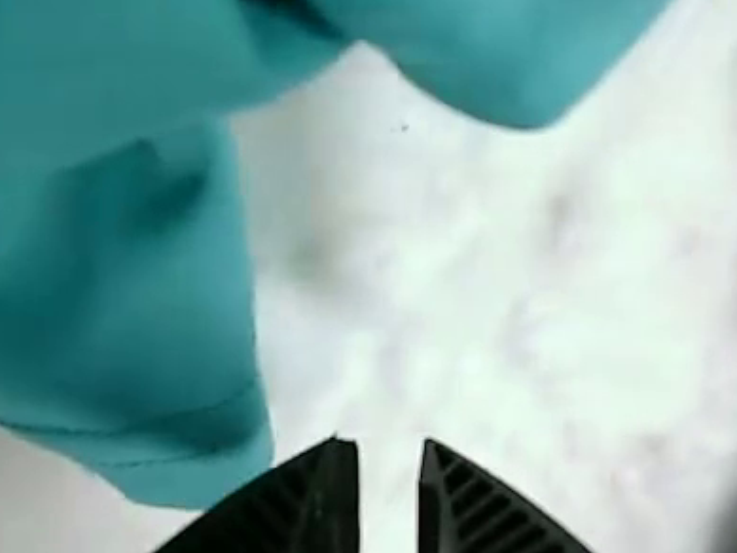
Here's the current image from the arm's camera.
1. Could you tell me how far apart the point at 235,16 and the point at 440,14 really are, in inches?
0.6 inches
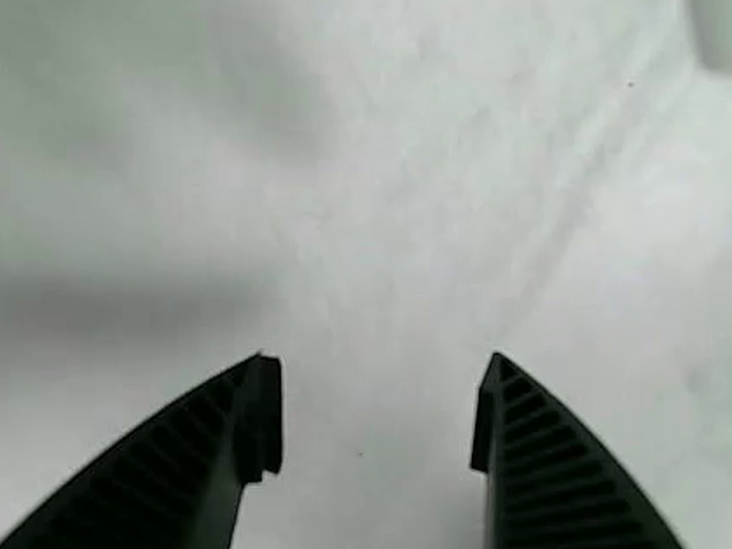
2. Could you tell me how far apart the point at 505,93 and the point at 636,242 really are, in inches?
1.7 inches
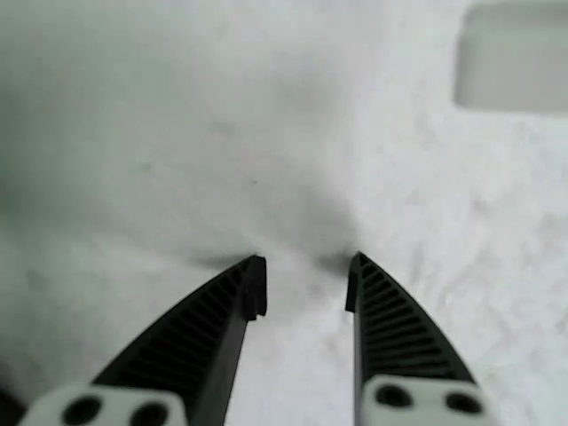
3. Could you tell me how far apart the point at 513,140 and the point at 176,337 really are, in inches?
5.2 inches
